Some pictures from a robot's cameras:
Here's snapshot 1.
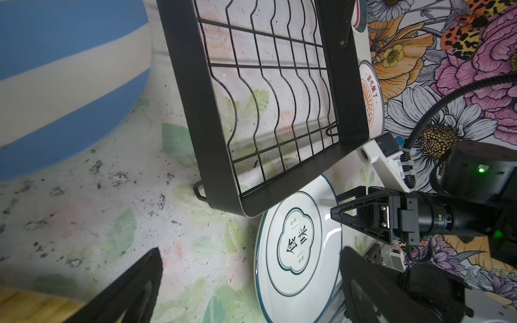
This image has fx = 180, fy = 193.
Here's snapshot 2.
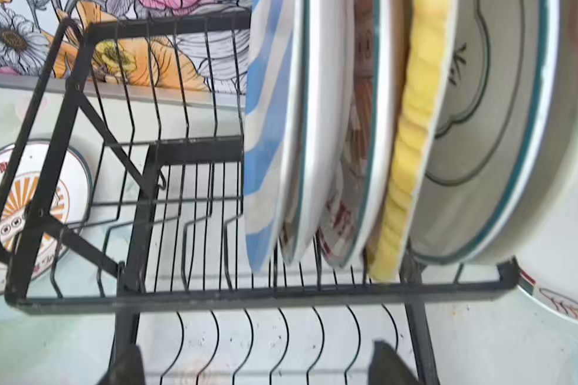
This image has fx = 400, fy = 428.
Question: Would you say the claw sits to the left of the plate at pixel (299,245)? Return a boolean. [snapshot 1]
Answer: true

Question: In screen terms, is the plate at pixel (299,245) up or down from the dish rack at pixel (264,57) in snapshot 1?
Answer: down

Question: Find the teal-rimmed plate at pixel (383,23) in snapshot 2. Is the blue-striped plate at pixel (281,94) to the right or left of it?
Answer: left

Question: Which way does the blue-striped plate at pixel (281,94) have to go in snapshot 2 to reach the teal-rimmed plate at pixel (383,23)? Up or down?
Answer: up

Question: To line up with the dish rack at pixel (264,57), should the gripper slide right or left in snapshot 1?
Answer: right

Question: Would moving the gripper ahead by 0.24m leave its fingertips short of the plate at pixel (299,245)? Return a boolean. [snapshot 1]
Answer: false

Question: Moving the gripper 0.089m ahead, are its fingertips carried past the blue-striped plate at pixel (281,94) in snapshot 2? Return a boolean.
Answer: true

